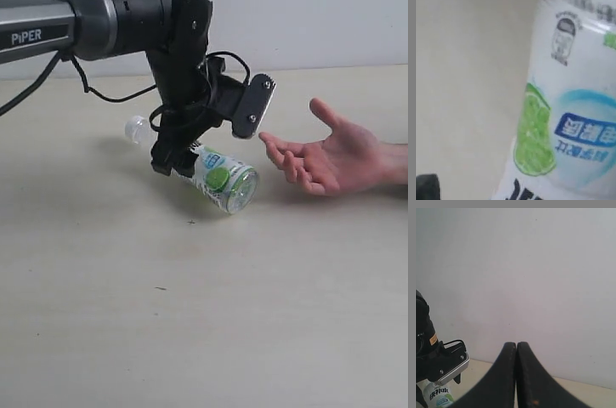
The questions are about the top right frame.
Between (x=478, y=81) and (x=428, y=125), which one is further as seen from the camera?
(x=428, y=125)

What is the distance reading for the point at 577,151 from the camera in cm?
12.0

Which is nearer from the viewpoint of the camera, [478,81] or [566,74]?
[566,74]

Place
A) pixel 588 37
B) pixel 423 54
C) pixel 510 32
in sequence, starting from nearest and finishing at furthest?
pixel 588 37, pixel 510 32, pixel 423 54

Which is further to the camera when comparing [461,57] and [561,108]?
[461,57]

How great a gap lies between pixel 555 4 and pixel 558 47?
0.53 inches

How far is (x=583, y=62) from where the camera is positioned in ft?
0.351

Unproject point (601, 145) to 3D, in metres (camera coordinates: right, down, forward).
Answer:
(0.029, 0.016, 0.117)

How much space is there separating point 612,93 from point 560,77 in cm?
1.8

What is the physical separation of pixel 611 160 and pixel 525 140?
3.5 centimetres

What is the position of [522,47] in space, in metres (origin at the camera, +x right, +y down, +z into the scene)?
(0.003, -0.028, 0.186)

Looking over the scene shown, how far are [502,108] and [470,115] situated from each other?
0.024 m

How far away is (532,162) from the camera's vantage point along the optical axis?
0.440ft

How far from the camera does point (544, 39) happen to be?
0.387 ft

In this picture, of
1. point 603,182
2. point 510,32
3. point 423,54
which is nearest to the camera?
point 603,182

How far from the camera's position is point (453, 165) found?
0.236 m

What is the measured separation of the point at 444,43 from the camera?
0.206 m

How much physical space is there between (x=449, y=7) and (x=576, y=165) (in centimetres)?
11.9

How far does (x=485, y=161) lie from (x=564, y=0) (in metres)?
0.139

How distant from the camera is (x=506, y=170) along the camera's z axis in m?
0.154

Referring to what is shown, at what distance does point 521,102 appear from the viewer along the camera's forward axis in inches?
7.78

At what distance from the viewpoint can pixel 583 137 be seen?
117 millimetres

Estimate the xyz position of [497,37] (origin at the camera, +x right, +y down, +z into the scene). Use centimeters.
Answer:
(-1.0, -3.4, 19.0)
